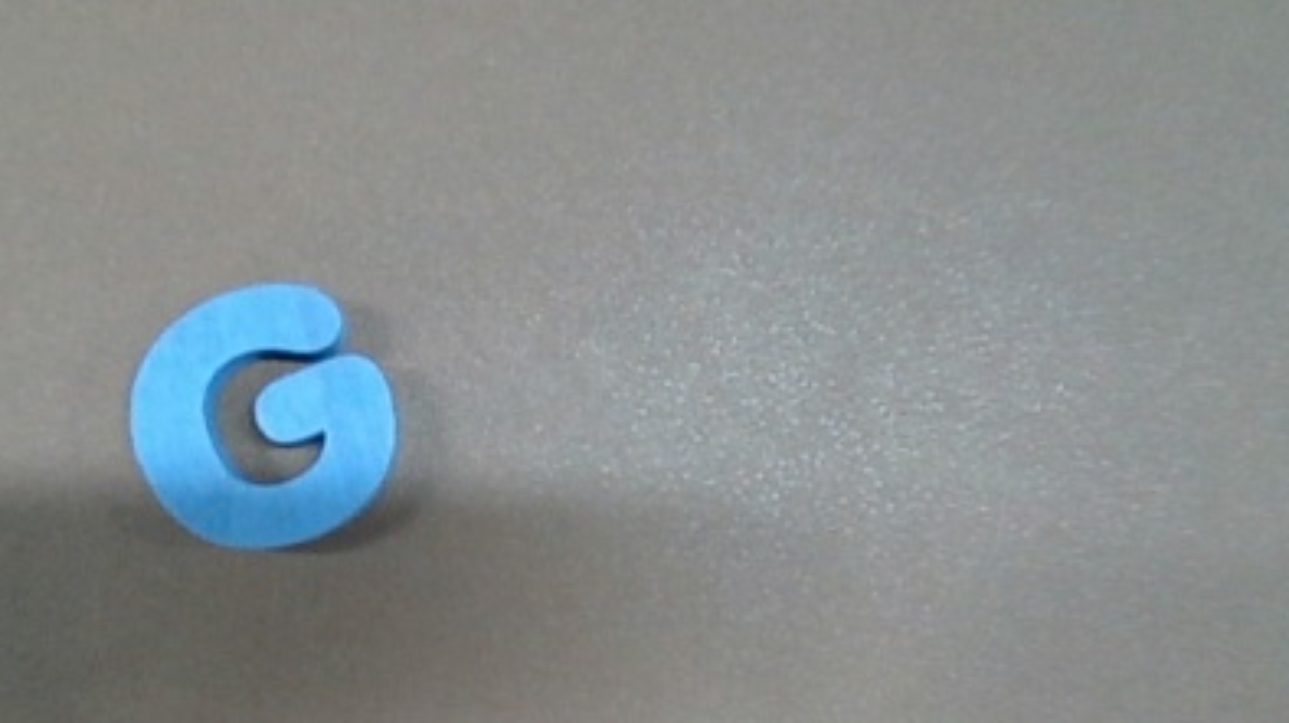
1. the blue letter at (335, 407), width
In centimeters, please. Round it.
~3 cm.
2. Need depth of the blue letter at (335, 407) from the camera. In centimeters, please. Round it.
~15 cm.
